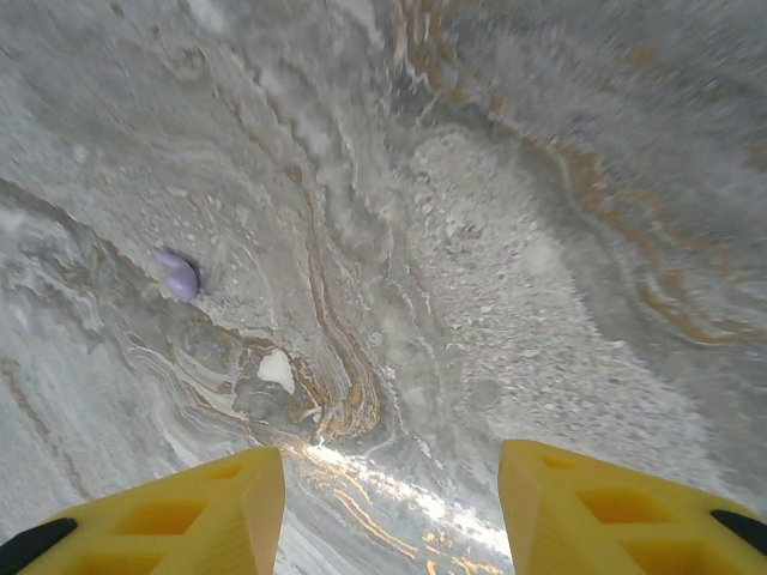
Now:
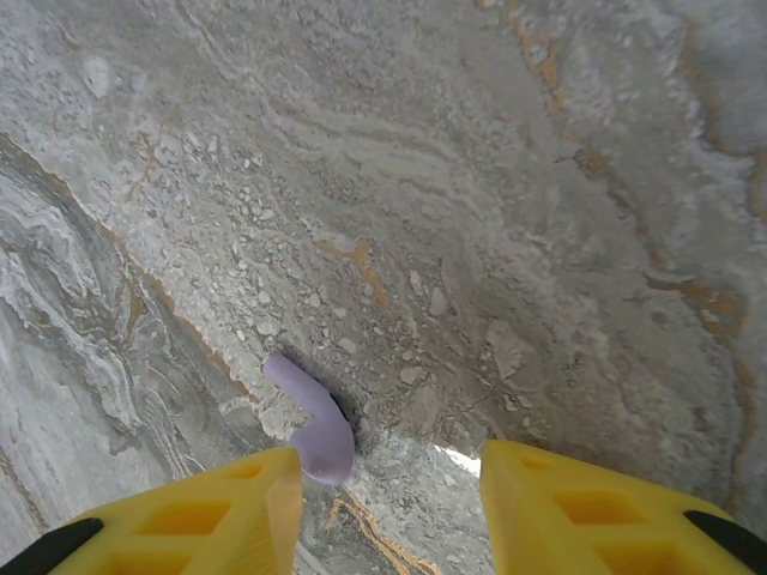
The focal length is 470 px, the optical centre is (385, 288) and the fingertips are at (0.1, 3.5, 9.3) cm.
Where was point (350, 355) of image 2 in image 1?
[192, 241]
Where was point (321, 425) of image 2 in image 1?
[180, 271]
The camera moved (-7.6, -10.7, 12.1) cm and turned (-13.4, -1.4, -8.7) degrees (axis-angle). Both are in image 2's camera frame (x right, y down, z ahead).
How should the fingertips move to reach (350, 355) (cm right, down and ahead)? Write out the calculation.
Match in image 1: (192, 241)
Lens distortion: small
With the camera's turn undone = (192, 241) rotated by (13.4, 1.4, 8.7) degrees = (213, 97)
Shift in y = 97 - 355 = -258 px
Pixels from centre = 97 - 288 = -191 px
Depth = (focal length * move down - pixels from centre * move ahead) / shift = (470 * (-10.7) - (-191) * 12.1) / (-258) = (-5029 - (-2311.1)) / (-258) = -2717.9 / (-258) = 10.5 cm
Right of the camera = (x - centre x) * depth / focal length = (350 - 385) * 10.5 / 470 = -0.8 cm
Down from the camera = (y - centre y) * depth / focal length = (355 - 288) * 10.5 / 470 = 1.5 cm
From the fingertips = (right, down, depth) - fingertips = (-0.8, 1.5, 10.5) - (0.1, 3.5, 9.3) = (-0.9, -2.0, 1.2) cm
Between the fingers? no
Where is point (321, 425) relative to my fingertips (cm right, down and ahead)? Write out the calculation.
Match in image 1: (180, 271)
Lens distortion: small
With the camera's turn undone = (180, 271) rotated by (13.4, 1.4, 8.7) degrees = (198, 127)
Shift in y = 127 - 425 = -298 px
Pixels from centre = 127 - 288 = -161 px
Depth = (focal length * move down - pixels from centre * move ahead) / shift = (470 * (-10.7) - (-161) * 12.1) / (-298) = (-5029 - (-1948.1)) / (-298) = -3080.9 / (-298) = 10.3 cm
Right of the camera = (x - centre x) * depth / focal length = (321 - 385) * 10.3 / 470 = -1.4 cm
Down from the camera = (y - centre y) * depth / focal length = (425 - 288) * 10.3 / 470 = 3.0 cm
From the fingertips = (right, down, depth) - fingertips = (-1.4, 3.0, 10.3) - (0.1, 3.5, 9.3) = (-1.5, -0.5, 1.0) cm
Between the fingers? maybe
